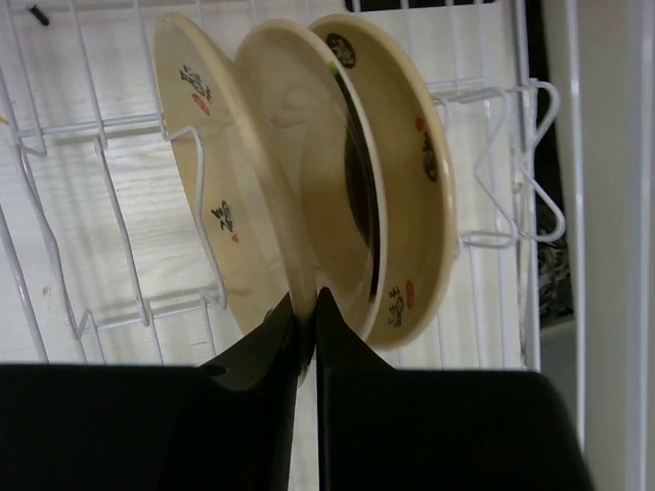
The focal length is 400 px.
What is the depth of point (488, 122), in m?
0.28
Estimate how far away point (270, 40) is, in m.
0.16
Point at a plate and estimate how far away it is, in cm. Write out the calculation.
Location: (390, 86)
Edges: (367, 22), (423, 330)
Span in pixels = sqrt((423 - 367)^2 + (330 - 22)^2) = 313 px
True span: about 11.5 cm
Distance = focal length * true span / span in pixels = 400 * 11.5 / 313 = 14.7 cm
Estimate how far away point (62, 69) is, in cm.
22.2
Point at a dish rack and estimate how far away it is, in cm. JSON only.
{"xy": [115, 276], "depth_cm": 24.8}
